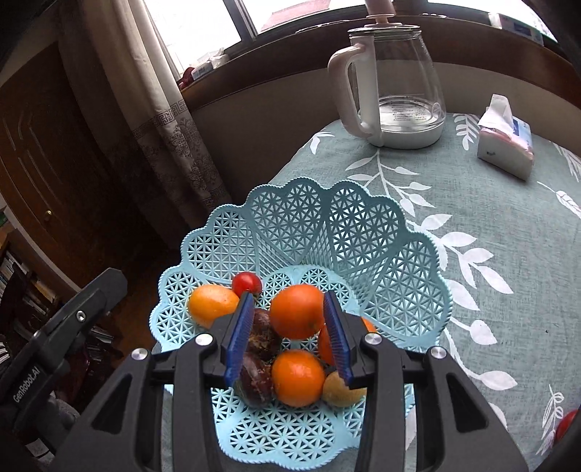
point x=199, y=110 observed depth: 73.3 centimeters
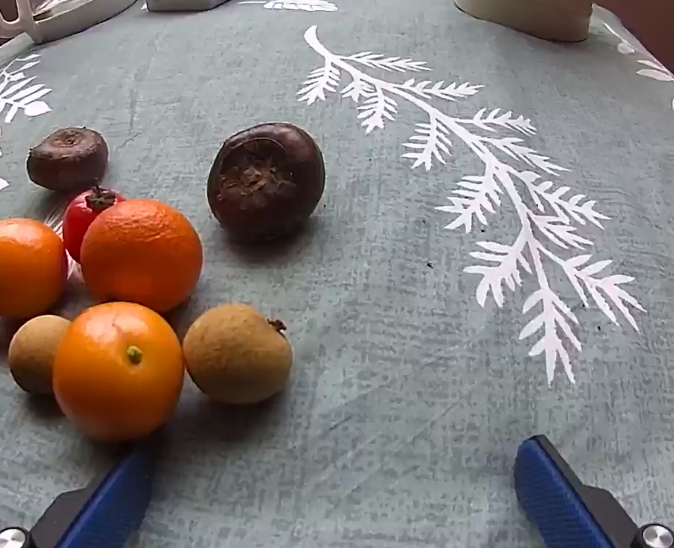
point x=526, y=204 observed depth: 16.6 centimeters
